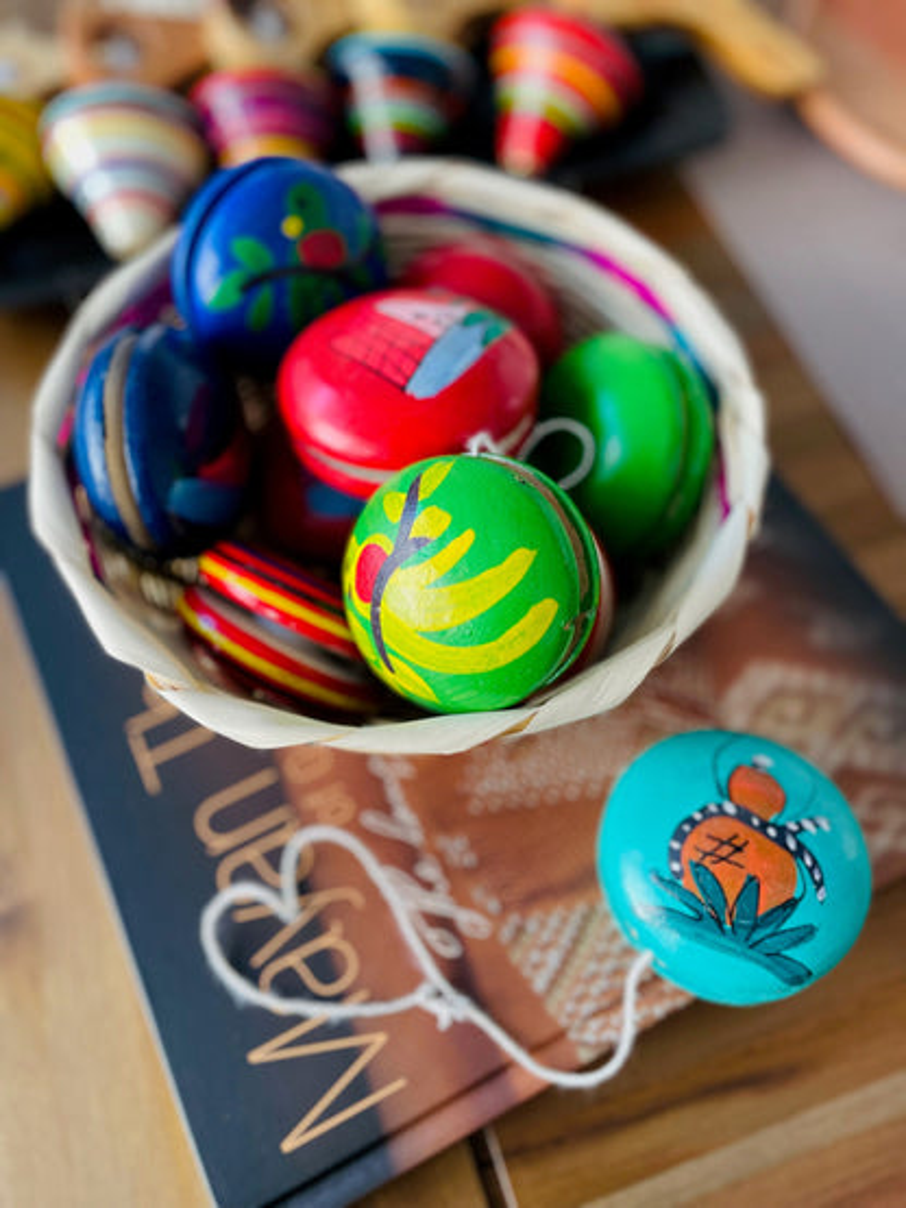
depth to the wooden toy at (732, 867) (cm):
29
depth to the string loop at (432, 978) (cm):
33
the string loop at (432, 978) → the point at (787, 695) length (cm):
11
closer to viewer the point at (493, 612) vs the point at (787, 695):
point at (493, 612)
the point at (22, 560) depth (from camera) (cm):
39
